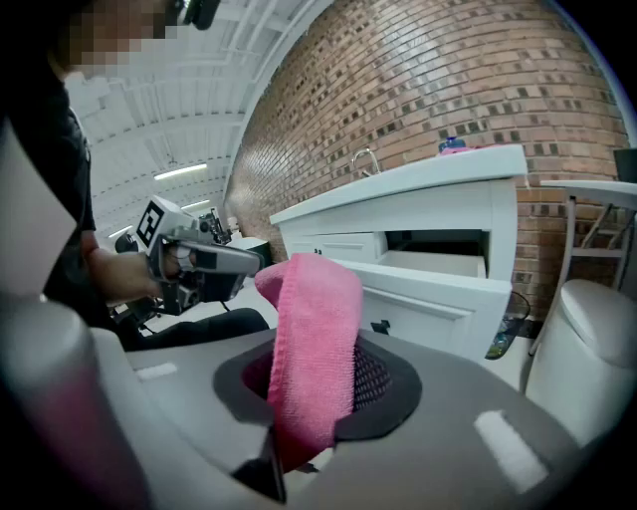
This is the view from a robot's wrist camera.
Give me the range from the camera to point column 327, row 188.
around 1110 mm
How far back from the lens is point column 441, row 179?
around 217 mm
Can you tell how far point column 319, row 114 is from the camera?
around 877 mm
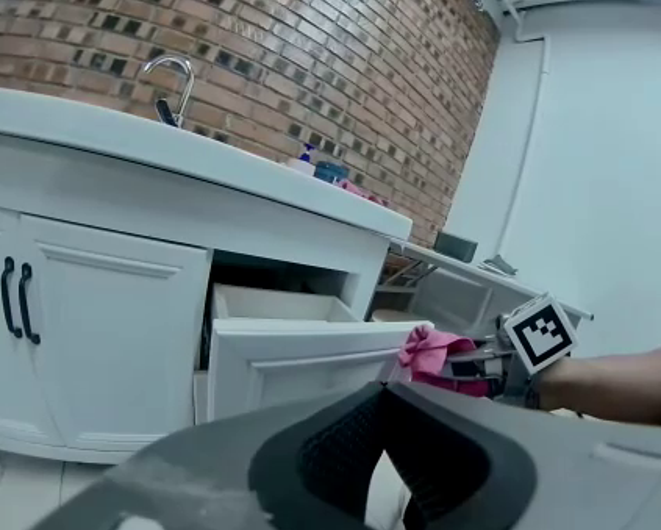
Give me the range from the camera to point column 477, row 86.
around 1040 mm
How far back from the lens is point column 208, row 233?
around 339 mm
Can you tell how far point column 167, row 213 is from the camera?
around 304 mm
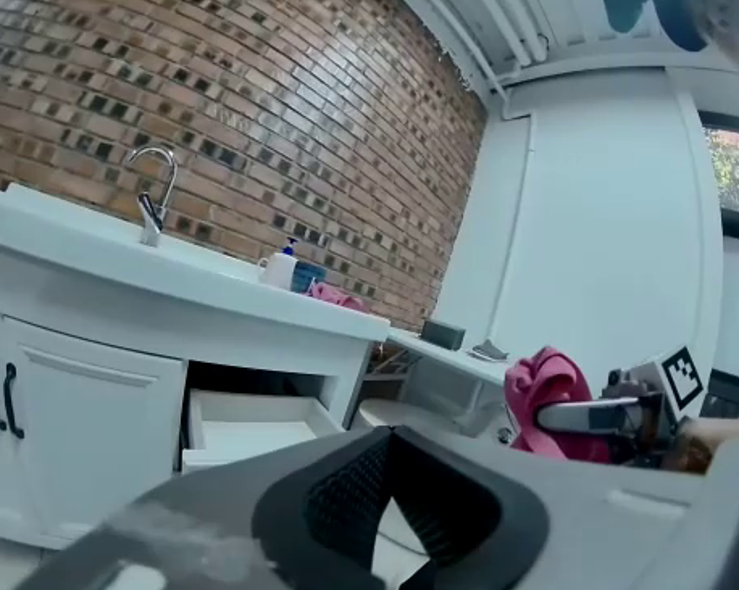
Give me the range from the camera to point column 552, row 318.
around 953 mm
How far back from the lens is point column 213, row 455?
around 176 mm
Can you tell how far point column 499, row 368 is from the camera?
around 716 mm
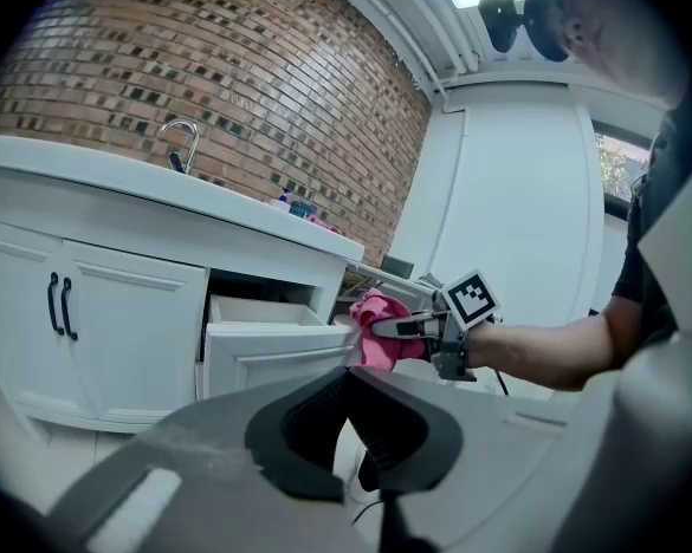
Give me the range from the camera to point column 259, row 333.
around 180 mm
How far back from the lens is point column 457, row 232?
around 1079 mm
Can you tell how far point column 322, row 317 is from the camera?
around 509 mm
